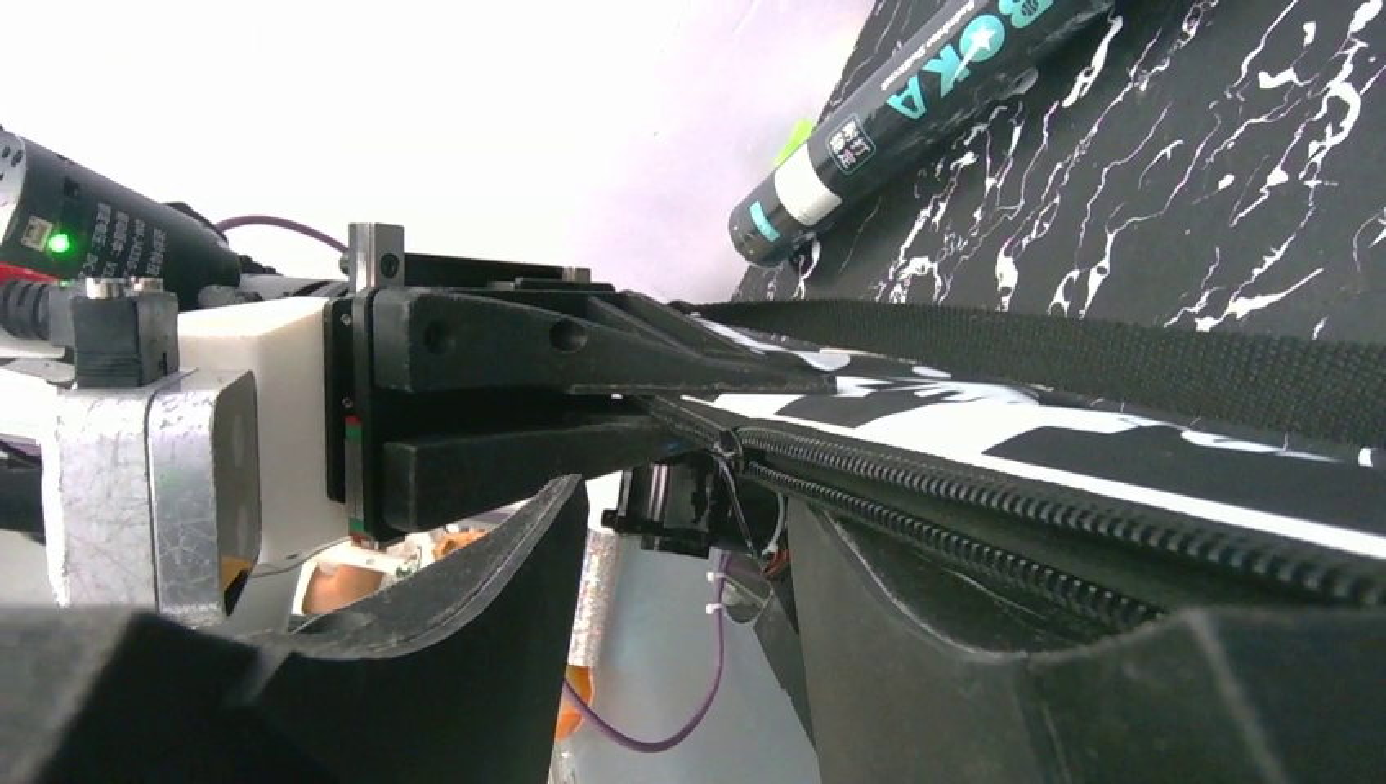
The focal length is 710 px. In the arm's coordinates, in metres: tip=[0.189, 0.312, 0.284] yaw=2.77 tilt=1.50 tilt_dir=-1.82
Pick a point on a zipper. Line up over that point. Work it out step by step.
Zipper: at (1046, 507)
Spot straight below the gripper: (1322, 641)
Gap right in the picture ≈ 0.069 m (as if seen from straight overhead; perspective puts the point's pixel left of the landing spot)
Gap up in the picture ≈ -0.025 m (as if seen from straight overhead; perspective puts the point's pixel above the landing spot)
Picture right, in the arm's axes = (cos(yaw), sin(yaw)) = (cos(2.77), sin(2.77)) = (-0.932, 0.363)
Picture up, in the arm's axes = (-sin(yaw), cos(yaw)) = (-0.363, -0.932)
Move = gap right * picture right + gap up * picture up = 0.069 * (-0.932, 0.363) + (-0.025) * (-0.363, -0.932) = (-0.055, 0.048) m
Target = tip + move = (0.189, 0.312) + (-0.055, 0.048) = (0.134, 0.360) m
Distance to move = sqrt((-0.055)^2 + 0.048^2) = 0.073 m
Lined up before the move (within 0.02 m)? 0.073 >= 0.02, so no
